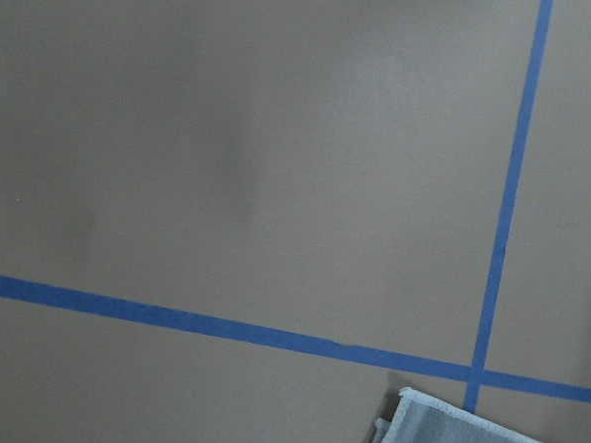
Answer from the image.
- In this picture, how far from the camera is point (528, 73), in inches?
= 12.2
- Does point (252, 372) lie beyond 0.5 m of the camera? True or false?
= false
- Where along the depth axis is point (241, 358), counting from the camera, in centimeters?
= 25.8
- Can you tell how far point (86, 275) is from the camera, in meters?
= 0.236
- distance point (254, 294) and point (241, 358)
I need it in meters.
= 0.036
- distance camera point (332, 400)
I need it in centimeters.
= 27.2
